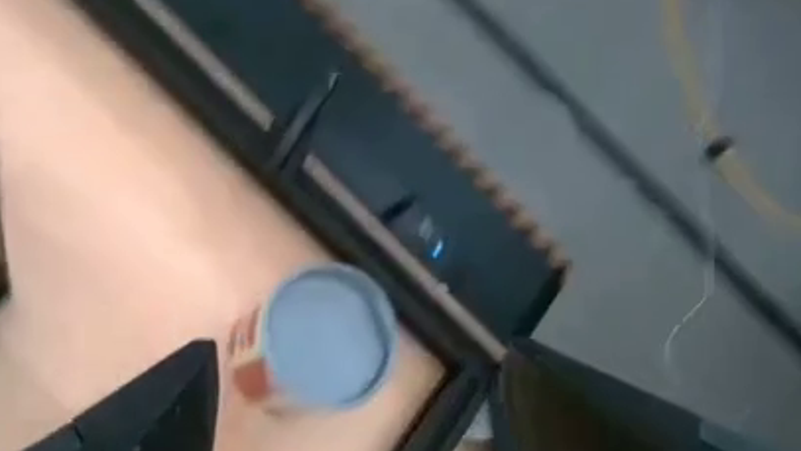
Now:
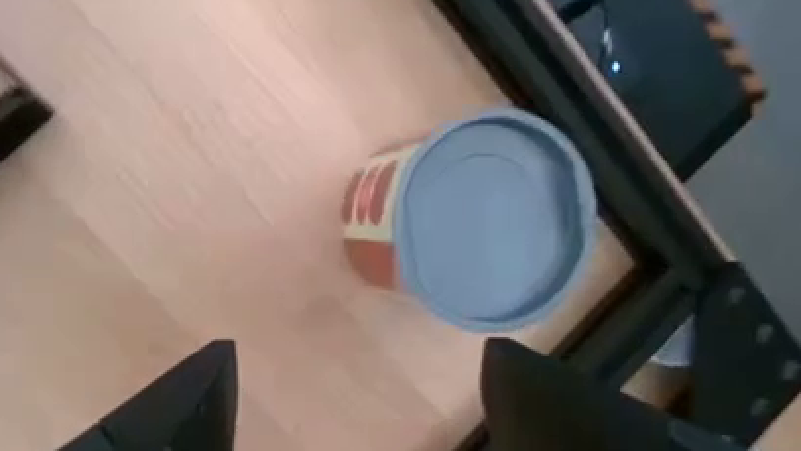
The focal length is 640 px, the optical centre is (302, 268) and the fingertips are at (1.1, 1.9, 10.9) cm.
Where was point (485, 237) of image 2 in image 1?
[325, 347]
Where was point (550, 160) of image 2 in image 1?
[360, 293]
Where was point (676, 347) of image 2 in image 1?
[481, 426]
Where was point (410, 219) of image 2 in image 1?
[273, 339]
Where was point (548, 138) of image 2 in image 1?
[356, 279]
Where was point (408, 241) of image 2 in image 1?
[274, 355]
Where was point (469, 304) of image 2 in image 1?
[321, 393]
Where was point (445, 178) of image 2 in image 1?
[293, 310]
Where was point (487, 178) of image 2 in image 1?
[320, 308]
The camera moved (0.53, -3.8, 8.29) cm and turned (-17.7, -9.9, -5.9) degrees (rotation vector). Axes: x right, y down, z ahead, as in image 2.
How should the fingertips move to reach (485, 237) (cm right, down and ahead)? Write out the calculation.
In image 1: (325, 347)
Lens distortion: small
With the camera's turn undone = (325, 347) rotated by (17.7, 9.9, 5.9) degrees = (441, 155)
Parallax in y = 155 - 237 = -82 px
Pixels from centre = 155 - 268 = -113 px
Depth = (focal length * move down - pixels from centre * move ahead) / parallax = (640 * (-3.8) - (-113) * 8.29) / (-82) = (-2432 - (-936.77)) / (-82) = -1495.23 / (-82) = 18.2 cm
Right of the camera = (x - centre x) * depth / focal length = (485 - 302) * 18.2 / 640 = 5.2 cm
Down from the camera = (y - centre y) * depth / focal length = (237 - 268) * 18.2 / 640 = -0.9 cm
Offset = (right, down, depth) - fingertips = (5.2, -0.9, 18.2) - (1.1, 1.9, 10.9) = (4.1, -2.8, 7.3) cm
Between the fingers? no
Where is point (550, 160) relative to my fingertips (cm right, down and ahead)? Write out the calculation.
In image 1: (360, 293)
Lens distortion: small
With the camera's turn undone = (360, 293) rotated by (17.7, 9.9, 5.9) degrees = (487, 101)
Parallax in x = 487 - 550 = -63 px
Pixels from centre = 487 - 302 = 185 px
Depth = (focal length * move right - pixels from centre * move ahead) / parallax = (640 * 0.53 - 185 * 8.29) / (-63) = (339.2 - 1533.65) / (-63) = -1194.45 / (-63) = 19.0 cm
Right of the camera = (x - centre x) * depth / focal length = (550 - 302) * 19.0 / 640 = 7.4 cm
Down from the camera = (y - centre y) * depth / focal length = (160 - 268) * 19.0 / 640 = -3.2 cm
Offset = (right, down, depth) - fingertips = (7.4, -3.2, 19.0) - (1.1, 1.9, 10.9) = (6.3, -5.1, 8.1) cm
Between the fingers? no
